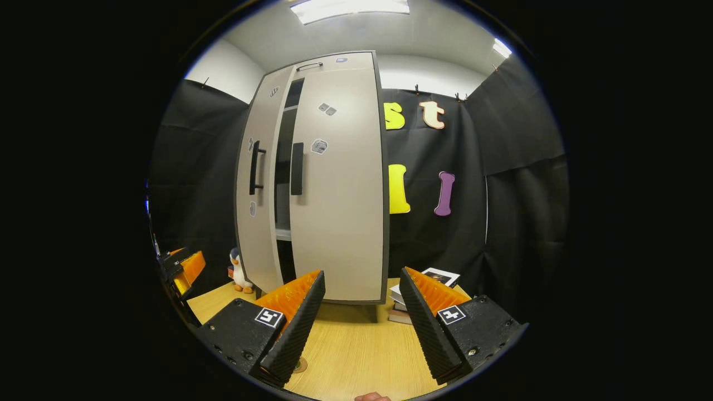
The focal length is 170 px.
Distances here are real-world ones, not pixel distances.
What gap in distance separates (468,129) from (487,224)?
2.386 ft

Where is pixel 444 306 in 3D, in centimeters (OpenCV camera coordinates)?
(5.6, 6.7, 7.9)

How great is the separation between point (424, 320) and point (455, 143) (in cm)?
107.2

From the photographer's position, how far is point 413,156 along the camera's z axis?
820 mm

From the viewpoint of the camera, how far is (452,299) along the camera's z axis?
83 mm

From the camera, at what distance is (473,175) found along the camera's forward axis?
0.807m

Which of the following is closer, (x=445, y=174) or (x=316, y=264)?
(x=316, y=264)

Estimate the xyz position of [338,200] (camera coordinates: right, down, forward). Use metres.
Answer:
(-0.039, -0.033, 0.359)

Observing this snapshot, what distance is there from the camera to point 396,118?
799 mm

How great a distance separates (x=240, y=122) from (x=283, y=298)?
4.148 feet

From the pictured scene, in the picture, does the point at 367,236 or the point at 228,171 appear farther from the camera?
the point at 228,171

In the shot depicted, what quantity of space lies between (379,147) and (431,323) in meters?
0.369

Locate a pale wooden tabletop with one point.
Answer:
(356, 356)

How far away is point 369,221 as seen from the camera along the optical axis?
1.185 ft

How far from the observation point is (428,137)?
804 mm

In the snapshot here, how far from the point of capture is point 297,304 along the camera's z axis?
0.090 m

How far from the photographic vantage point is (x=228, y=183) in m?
0.770
